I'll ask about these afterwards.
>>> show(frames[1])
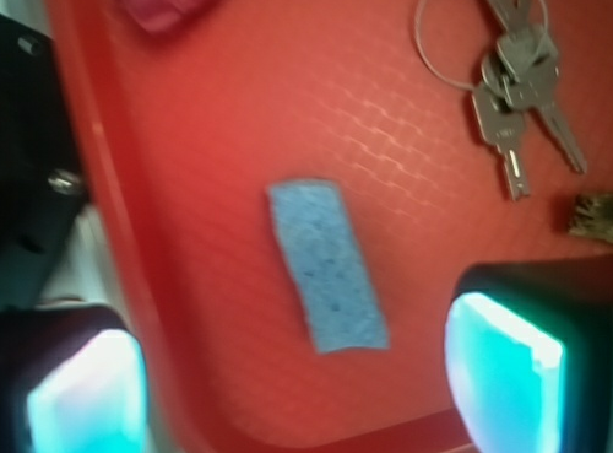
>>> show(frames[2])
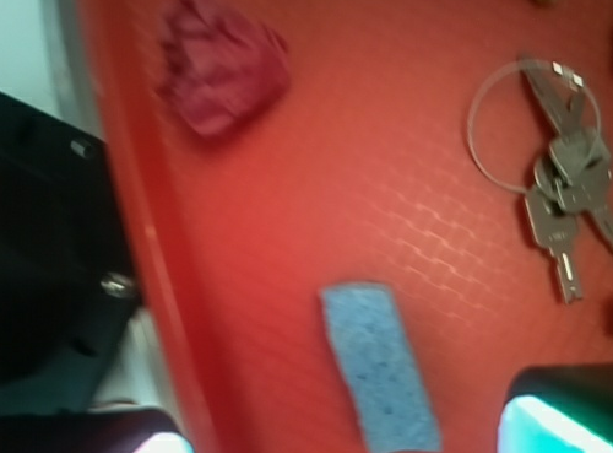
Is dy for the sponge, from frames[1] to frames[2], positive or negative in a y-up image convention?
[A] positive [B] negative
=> [B] negative
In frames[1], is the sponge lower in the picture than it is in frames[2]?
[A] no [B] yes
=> [A] no
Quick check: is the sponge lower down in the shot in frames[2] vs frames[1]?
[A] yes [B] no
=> [A] yes
